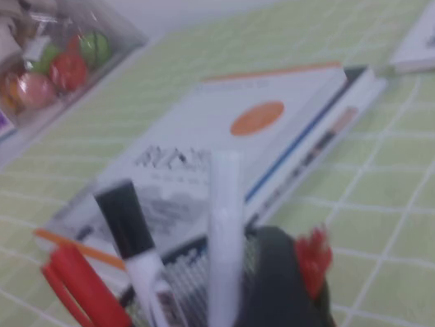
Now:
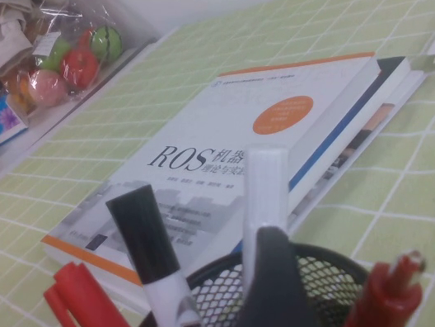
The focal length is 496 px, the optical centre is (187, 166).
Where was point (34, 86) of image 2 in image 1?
[23, 88]
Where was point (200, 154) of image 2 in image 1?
[182, 154]
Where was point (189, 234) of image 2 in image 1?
[168, 225]
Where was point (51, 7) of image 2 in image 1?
[41, 12]
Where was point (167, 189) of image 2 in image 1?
[151, 186]
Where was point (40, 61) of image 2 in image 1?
[30, 64]
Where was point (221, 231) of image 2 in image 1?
[198, 221]
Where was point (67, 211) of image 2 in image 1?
[57, 207]
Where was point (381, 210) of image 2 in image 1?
[341, 203]
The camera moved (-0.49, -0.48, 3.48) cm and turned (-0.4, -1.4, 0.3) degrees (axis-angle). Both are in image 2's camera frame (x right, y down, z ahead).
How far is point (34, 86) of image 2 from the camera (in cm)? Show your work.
Match in image 1: (23, 88)
Lens distortion: small
Without the rotation = (23, 88) rotated by (0.4, 1.4, -0.3) degrees = (36, 86)
Shift in x = 36 - 34 = 2 px, too small to triangulate
Depth: about 103.9 cm
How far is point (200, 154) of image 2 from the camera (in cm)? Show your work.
Match in image 1: (182, 154)
Lens distortion: small
Without the rotation = (182, 154) rotated by (0.4, 1.4, -0.3) degrees = (194, 151)
Shift in x = 194 - 200 = -6 px, too small to triangulate
Depth: about 41.5 cm
